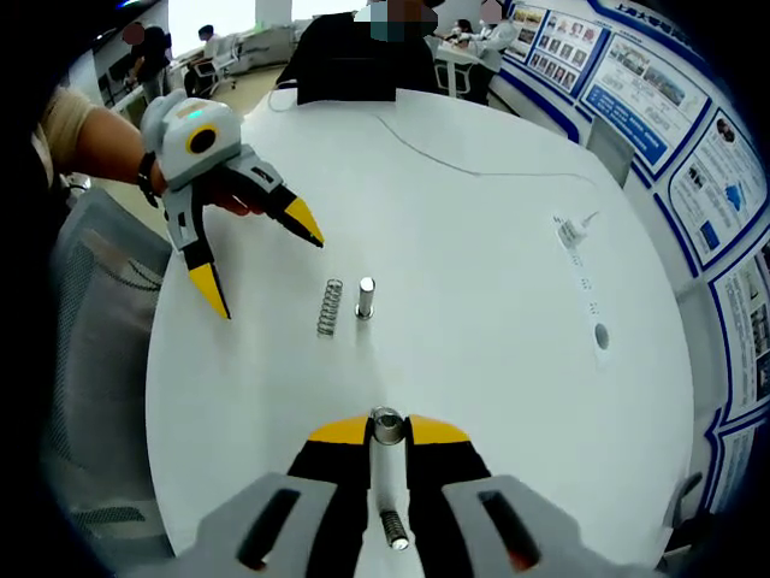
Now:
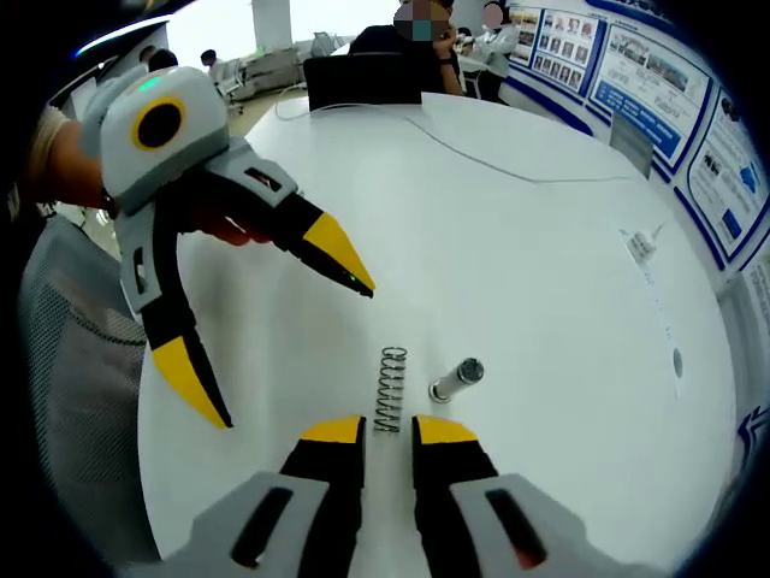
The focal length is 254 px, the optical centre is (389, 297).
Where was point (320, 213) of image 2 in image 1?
[295, 197]
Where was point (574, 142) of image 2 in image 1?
[537, 140]
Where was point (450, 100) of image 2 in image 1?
[423, 97]
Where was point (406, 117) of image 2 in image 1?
[376, 114]
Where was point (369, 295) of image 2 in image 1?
[321, 247]
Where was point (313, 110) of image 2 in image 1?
[300, 104]
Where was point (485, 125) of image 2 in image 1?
[446, 123]
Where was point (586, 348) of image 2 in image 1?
[487, 300]
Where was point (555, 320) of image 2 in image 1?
[460, 276]
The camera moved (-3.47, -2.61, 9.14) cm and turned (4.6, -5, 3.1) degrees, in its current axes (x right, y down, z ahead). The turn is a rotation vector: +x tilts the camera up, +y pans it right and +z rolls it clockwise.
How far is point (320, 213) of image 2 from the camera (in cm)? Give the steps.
Same point in image 1: (295, 197)
Lens distortion: too large to triangulate
Depth ≈ 12.2 cm
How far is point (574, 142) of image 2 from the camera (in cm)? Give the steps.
Same point in image 1: (537, 140)
Lens distortion: too large to triangulate
Depth ≈ 41.8 cm
